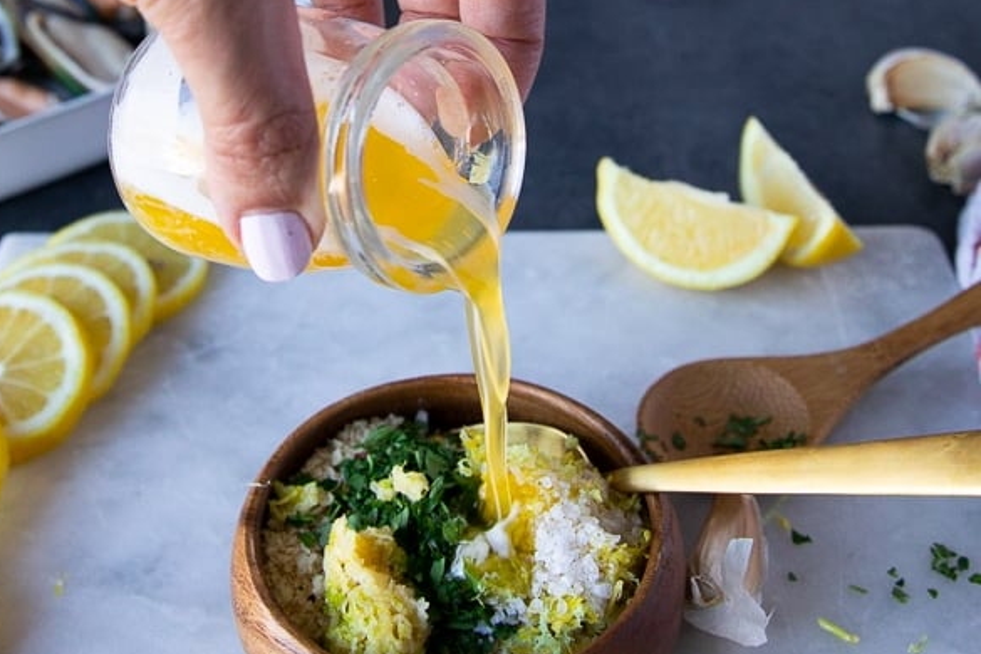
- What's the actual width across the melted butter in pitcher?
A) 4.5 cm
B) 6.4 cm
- B) 6.4 cm
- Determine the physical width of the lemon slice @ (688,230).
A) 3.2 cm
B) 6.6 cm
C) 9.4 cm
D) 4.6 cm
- A) 3.2 cm
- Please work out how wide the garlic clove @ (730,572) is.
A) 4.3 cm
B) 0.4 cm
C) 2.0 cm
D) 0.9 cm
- C) 2.0 cm
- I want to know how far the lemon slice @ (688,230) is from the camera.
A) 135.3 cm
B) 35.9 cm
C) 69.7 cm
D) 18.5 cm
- C) 69.7 cm
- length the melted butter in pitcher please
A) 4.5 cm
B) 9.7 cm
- B) 9.7 cm
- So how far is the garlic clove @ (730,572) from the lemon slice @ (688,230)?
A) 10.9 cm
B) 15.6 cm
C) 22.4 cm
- B) 15.6 cm
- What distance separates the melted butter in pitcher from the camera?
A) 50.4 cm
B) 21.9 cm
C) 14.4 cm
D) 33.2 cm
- A) 50.4 cm
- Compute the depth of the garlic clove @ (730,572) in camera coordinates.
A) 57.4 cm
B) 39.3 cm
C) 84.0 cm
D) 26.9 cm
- A) 57.4 cm
